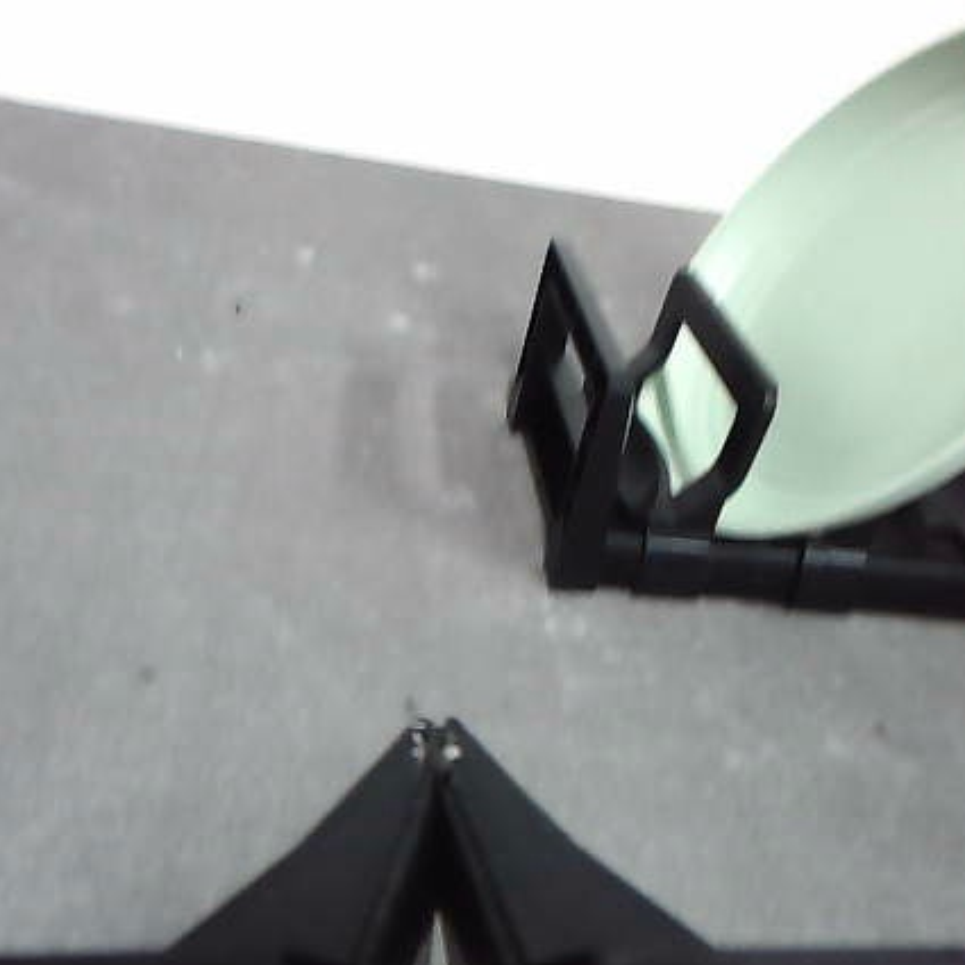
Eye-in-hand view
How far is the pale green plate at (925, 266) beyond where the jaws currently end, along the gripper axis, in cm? 25.5 cm
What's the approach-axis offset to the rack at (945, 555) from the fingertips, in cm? 24.3 cm
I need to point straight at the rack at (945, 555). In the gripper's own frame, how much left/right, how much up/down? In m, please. right 0.189 m and down 0.066 m
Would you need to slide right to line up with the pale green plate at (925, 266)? yes
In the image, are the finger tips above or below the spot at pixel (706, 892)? above
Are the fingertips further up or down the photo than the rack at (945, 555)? down
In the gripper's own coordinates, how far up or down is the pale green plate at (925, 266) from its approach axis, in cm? up 3.7 cm
